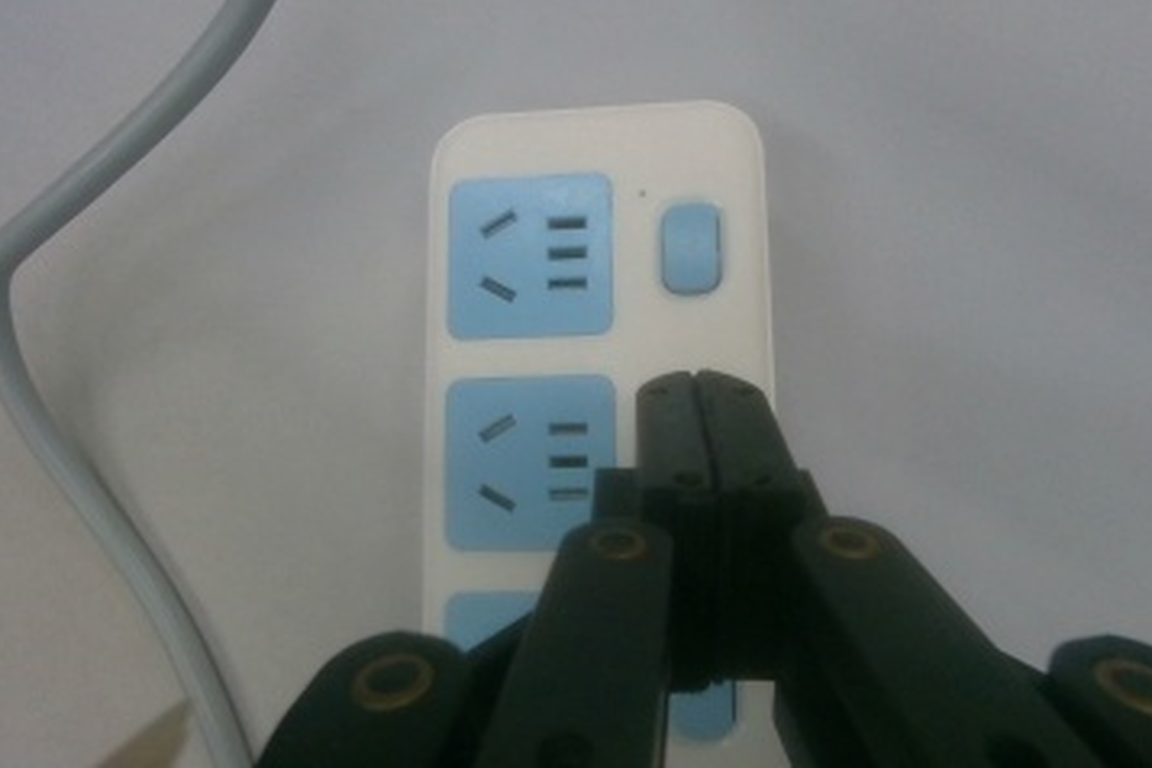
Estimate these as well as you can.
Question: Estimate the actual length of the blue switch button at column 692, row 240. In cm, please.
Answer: 1.8 cm.

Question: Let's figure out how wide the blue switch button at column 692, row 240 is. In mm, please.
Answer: 12 mm.

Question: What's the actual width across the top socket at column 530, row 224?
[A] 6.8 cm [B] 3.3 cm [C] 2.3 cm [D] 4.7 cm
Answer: B

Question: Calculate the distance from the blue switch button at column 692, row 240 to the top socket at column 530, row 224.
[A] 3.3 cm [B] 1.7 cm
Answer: A

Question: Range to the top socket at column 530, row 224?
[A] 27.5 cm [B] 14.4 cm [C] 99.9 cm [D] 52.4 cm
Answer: B

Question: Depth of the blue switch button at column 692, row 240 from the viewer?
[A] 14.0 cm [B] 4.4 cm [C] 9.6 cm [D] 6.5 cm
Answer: A

